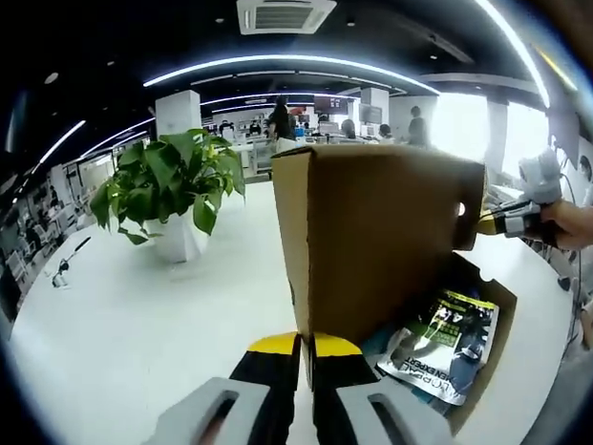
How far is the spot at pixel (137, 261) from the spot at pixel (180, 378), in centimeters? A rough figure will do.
38 centimeters

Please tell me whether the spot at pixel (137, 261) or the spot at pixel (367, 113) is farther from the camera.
The spot at pixel (367, 113)

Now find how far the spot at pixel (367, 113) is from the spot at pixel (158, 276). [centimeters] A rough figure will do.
370 centimeters

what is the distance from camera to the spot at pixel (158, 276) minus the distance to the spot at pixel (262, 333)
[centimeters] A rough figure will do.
11 centimeters

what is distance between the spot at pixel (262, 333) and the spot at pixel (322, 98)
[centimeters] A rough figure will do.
334 centimeters

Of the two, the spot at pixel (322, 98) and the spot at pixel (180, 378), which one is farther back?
The spot at pixel (322, 98)

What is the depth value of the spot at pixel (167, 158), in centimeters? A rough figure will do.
27 centimeters

